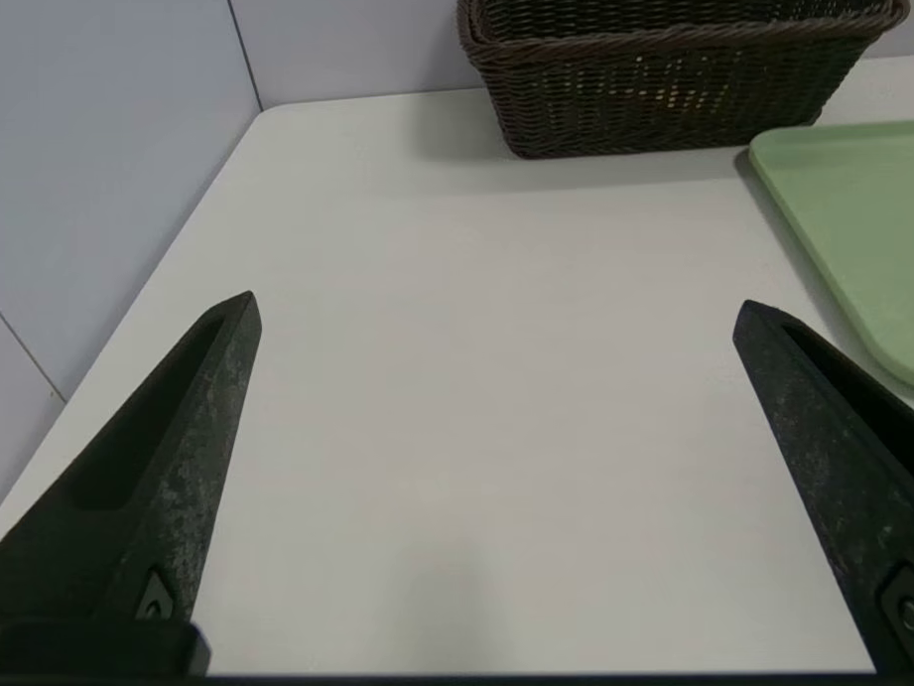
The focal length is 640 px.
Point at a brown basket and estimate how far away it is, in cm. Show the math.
Position in the image: (678, 62)
Edges: (471, 65), (854, 65)
Size in pixels = 854 - 471 = 383 px
Real size ≈ 26.0 cm
Depth = focal length × real size / size in pixels = 640 × 26.0 / 383 = 43.4 cm
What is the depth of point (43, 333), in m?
0.35
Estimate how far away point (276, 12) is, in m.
0.60
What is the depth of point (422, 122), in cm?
58.8
